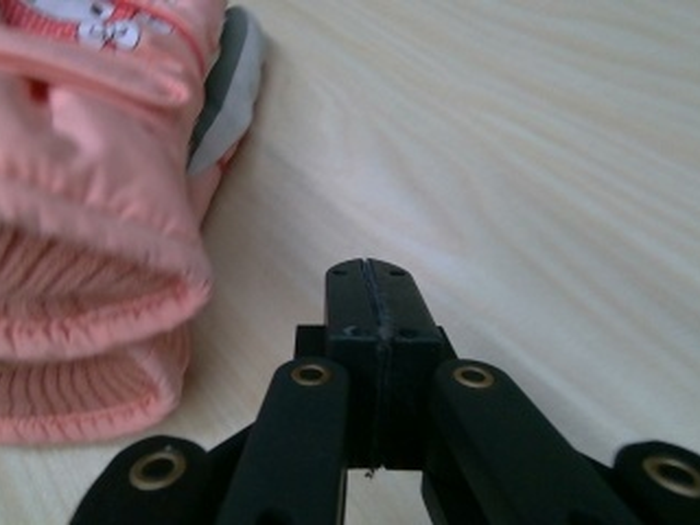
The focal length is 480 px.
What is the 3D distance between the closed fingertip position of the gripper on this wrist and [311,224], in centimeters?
7.7

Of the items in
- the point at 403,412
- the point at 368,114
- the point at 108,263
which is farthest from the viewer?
the point at 368,114

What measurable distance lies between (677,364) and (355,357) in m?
0.123

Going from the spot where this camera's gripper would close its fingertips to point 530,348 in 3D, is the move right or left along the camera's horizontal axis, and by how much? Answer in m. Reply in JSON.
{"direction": "right", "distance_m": 0.057}

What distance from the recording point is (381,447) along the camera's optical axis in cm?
7.9

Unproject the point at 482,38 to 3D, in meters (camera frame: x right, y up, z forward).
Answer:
(0.060, 0.103, 0.222)

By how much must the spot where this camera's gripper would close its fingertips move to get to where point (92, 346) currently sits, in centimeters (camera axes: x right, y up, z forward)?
(-6.9, -1.6, 0.9)

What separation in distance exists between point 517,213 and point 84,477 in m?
0.175

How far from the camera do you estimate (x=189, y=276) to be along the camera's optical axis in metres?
0.123

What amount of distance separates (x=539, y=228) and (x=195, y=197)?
4.97 inches

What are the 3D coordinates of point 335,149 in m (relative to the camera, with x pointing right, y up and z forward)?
(-0.006, 0.047, 0.200)

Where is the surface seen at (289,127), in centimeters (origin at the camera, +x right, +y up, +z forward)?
(-2.7, 5.9, 20.8)

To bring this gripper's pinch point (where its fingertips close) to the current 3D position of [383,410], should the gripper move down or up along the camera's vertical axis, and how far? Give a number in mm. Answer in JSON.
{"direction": "down", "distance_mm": 18}

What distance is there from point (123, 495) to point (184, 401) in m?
0.115

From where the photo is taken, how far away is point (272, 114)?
213 mm

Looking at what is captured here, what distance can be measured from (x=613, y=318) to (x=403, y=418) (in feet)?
0.363

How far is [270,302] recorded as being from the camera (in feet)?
0.562

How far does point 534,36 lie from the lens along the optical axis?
0.717 feet

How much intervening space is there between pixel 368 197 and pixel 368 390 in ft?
0.393

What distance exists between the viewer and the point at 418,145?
19.8 centimetres

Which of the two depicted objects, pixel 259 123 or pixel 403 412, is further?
pixel 259 123

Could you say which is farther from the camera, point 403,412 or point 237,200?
point 237,200

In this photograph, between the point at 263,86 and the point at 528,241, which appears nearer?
the point at 528,241

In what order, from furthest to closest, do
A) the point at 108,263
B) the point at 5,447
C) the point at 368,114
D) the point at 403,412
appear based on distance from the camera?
the point at 368,114
the point at 5,447
the point at 108,263
the point at 403,412

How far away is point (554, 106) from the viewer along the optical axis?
7.88 inches

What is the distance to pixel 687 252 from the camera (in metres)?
0.166

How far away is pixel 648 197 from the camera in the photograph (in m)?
0.177
